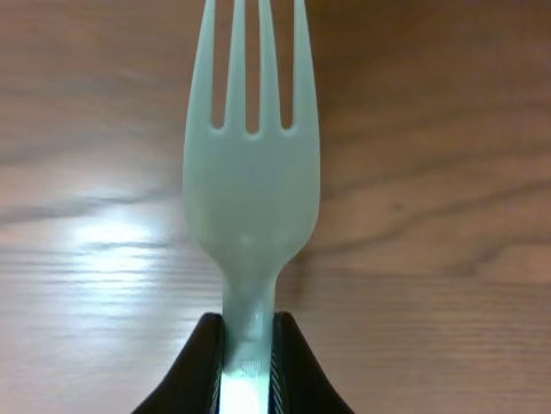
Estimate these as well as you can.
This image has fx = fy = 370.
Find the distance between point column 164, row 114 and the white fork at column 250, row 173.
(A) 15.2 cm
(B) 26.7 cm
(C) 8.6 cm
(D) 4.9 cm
(D)
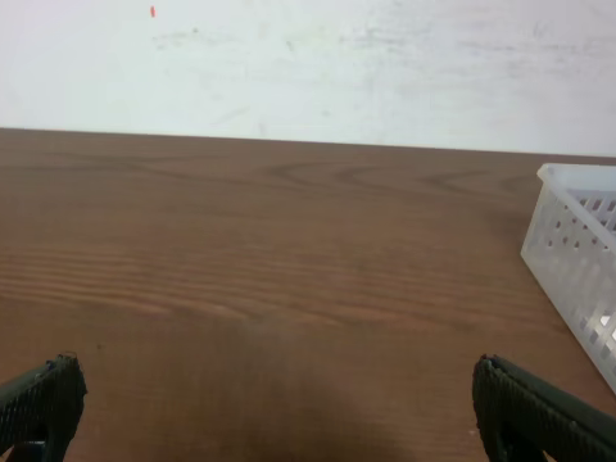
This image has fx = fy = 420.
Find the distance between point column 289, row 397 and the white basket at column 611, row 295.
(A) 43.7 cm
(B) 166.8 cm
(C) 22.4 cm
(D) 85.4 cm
(C)
